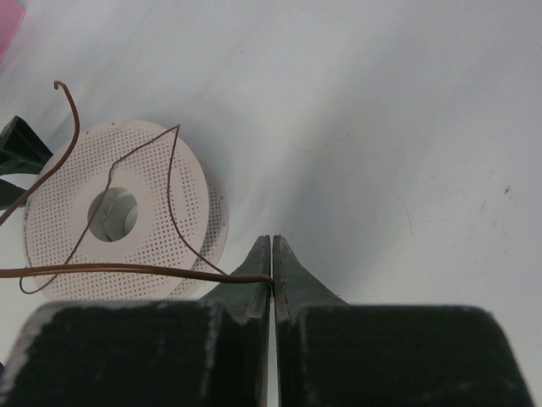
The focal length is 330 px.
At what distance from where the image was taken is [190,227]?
1.016 ft

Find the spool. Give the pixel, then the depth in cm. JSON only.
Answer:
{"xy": [190, 195], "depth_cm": 31.8}

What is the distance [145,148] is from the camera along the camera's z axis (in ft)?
1.107

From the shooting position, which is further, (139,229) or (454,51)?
(454,51)

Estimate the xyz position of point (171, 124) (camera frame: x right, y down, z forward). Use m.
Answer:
(-0.129, -0.094, 0.416)

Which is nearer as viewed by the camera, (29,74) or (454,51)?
(454,51)

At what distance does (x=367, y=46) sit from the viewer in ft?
1.333

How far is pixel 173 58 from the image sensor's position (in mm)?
440

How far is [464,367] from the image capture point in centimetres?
3.0

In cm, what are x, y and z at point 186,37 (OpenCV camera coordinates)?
(-11.8, -21.7, 44.5)

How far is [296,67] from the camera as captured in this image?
41.2cm

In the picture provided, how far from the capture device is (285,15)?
0.433 metres

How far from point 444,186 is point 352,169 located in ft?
0.323

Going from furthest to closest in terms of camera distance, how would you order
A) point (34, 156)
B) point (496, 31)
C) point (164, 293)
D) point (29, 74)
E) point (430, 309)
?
1. point (29, 74)
2. point (496, 31)
3. point (34, 156)
4. point (164, 293)
5. point (430, 309)

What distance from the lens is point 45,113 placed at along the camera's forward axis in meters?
0.448

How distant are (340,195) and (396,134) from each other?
9.5cm

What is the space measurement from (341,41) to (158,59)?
9.47 inches

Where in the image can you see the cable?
(127, 269)

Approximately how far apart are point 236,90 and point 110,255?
0.242m
